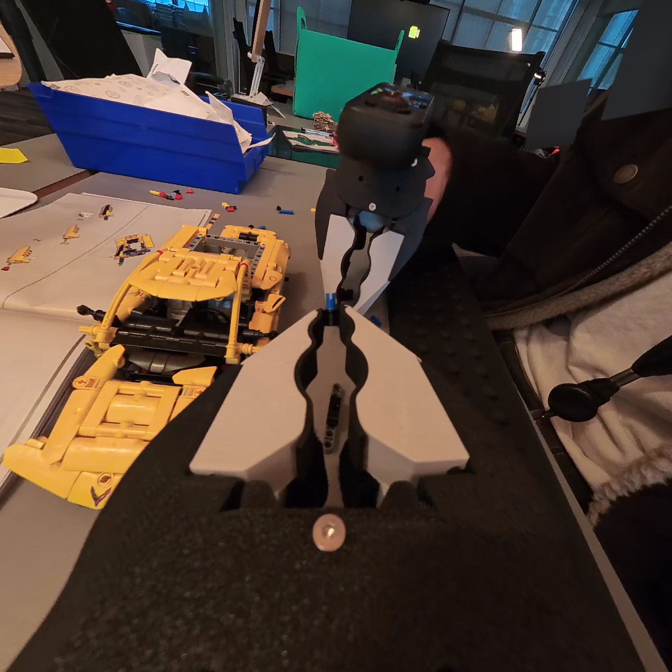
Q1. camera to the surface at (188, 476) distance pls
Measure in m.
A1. 0.062 m

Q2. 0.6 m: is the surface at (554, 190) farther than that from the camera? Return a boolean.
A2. false

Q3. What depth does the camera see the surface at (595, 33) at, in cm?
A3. 433.0 cm

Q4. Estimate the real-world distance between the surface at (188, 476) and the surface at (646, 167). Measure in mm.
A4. 361 mm

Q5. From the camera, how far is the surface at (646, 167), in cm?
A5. 22.3 cm

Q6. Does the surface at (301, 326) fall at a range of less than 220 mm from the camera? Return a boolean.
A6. true

